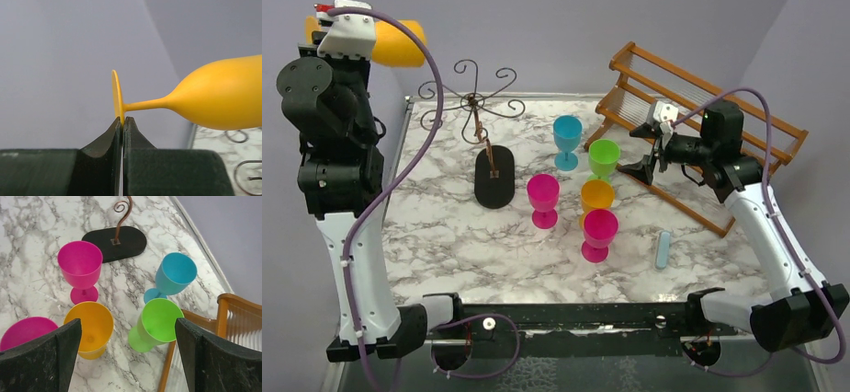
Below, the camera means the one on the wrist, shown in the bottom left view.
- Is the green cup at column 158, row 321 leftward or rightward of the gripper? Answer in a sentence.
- In the photo, the green cup at column 158, row 321 is found to the right of the gripper.
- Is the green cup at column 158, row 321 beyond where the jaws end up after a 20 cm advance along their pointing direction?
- no
